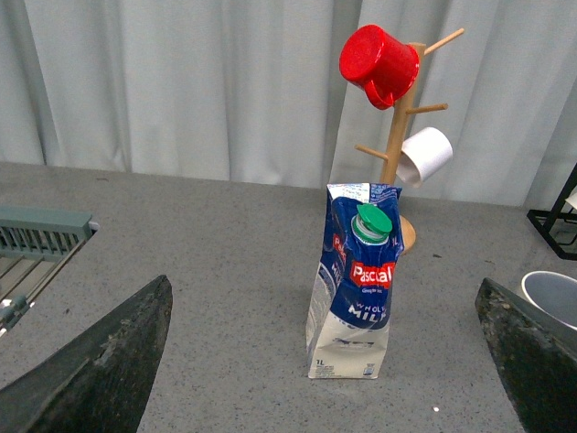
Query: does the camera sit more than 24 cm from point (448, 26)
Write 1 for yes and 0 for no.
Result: 1
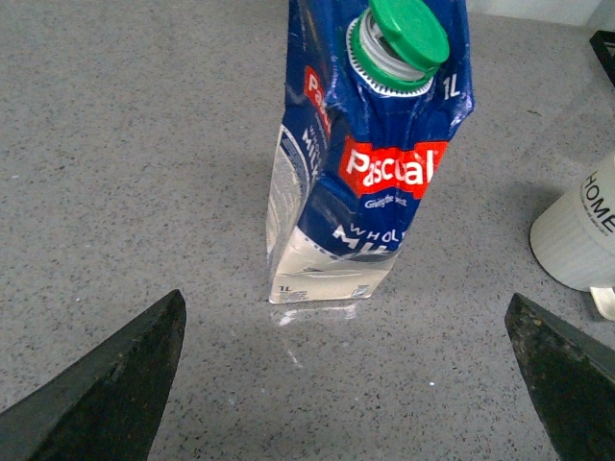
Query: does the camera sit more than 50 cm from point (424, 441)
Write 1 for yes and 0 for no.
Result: 0
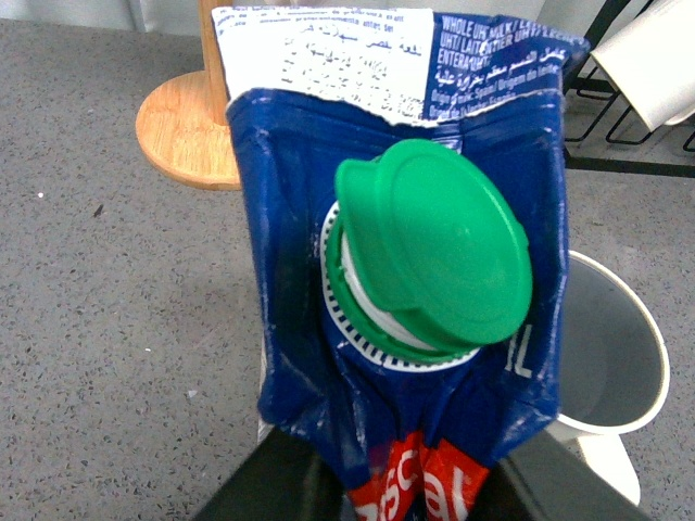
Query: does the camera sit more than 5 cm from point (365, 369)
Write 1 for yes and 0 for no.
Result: 1
